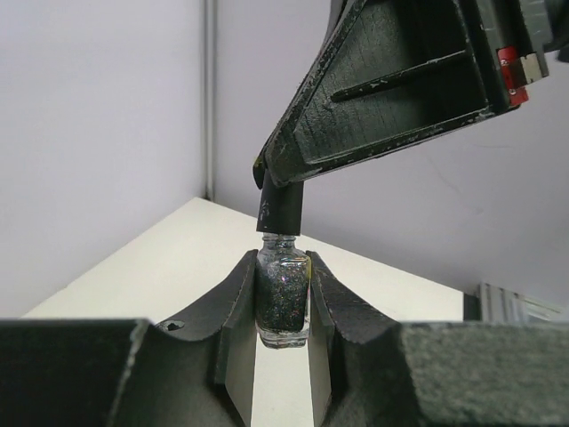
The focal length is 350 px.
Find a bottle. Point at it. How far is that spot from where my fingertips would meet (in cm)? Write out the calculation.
Where the fingertips would meet: at (282, 259), depth ≈ 14.9 cm
Bottle: at (283, 266), depth ≈ 12.4 cm
Ahead = object depth - fingertip depth = 12.4 - 14.9 = -2.5 cm
Right of the fingertips ≈ 0.0 cm
Down from the fingertips ≈ 0.0 cm
Distance = √(ahead² + right² + down²) = √((-2.5)² + 0.0² + 0.0²) = 2.5 cm
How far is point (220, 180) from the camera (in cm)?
95.3
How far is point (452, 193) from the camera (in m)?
0.72
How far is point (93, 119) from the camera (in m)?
0.58
